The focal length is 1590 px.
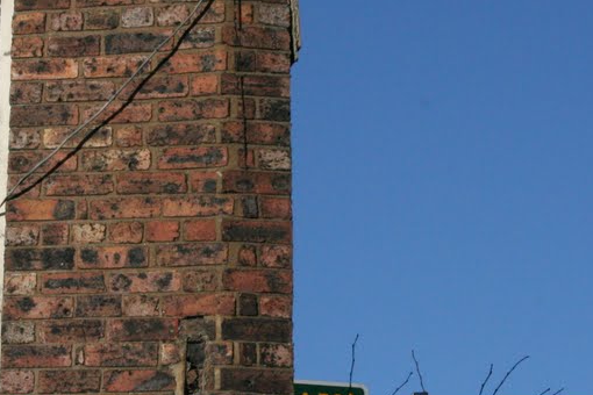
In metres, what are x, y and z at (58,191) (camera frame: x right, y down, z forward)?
(-0.86, -0.02, 5.75)

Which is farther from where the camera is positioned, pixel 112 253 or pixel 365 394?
pixel 365 394

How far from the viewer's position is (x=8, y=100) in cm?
593

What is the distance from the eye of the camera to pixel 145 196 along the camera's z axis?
5714mm

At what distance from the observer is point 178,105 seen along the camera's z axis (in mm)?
5835

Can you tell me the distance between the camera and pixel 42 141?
583 cm

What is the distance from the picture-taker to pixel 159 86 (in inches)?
231

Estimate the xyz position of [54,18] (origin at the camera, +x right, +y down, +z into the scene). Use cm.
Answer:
(-92, -68, 599)

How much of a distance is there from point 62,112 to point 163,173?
46cm

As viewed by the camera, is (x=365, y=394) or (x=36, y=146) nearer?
(x=36, y=146)

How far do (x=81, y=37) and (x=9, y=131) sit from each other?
453 millimetres

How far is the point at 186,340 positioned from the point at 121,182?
65 centimetres

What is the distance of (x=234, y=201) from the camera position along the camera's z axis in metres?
5.68

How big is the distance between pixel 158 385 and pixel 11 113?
120 centimetres

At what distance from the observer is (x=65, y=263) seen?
223 inches

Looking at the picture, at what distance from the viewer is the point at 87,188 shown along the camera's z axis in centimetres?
575

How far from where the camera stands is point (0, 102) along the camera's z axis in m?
5.95

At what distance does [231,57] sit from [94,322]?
3.64ft

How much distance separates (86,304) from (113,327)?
13cm

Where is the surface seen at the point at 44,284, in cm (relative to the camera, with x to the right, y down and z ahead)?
(-89, 31, 563)

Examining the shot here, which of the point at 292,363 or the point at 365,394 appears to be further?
the point at 365,394
